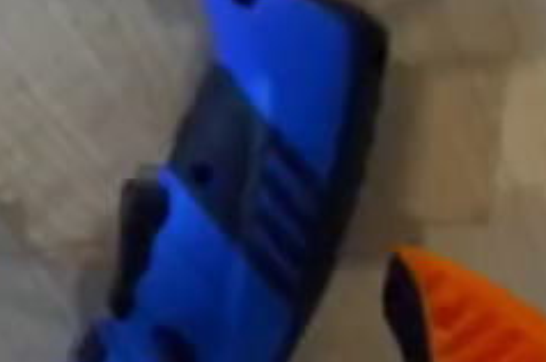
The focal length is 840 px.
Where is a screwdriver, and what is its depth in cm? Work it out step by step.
Position in the image: (219, 303)
Edge pixels: (119, 257), (309, 320)
Span in pixels = sqrt((309 - 119)^2 + (320 - 257)^2) = 200 px
Physical span: about 4.8 cm
Distance from the camera = focal length * physical span / span in pixels = 840 * 4.8 / 200 = 20.2 cm
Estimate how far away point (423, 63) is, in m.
0.214
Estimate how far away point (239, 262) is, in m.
0.192
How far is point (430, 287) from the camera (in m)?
0.190
